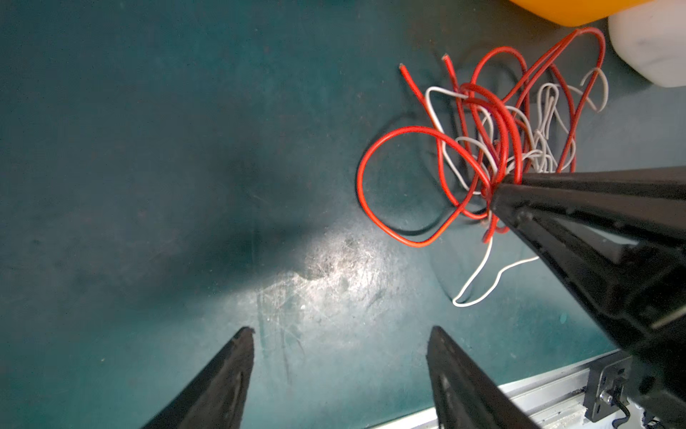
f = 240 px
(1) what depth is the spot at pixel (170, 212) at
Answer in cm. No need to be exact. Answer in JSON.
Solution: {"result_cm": 12}
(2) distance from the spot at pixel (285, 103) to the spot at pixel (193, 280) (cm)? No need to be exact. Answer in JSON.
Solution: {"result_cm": 10}
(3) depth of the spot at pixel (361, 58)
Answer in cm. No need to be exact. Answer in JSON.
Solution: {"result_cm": 14}
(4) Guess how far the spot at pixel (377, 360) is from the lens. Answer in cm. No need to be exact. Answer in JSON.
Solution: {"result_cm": 17}
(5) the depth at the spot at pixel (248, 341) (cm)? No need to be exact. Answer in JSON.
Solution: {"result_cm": 9}
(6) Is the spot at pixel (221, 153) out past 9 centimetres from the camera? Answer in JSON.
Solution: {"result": true}
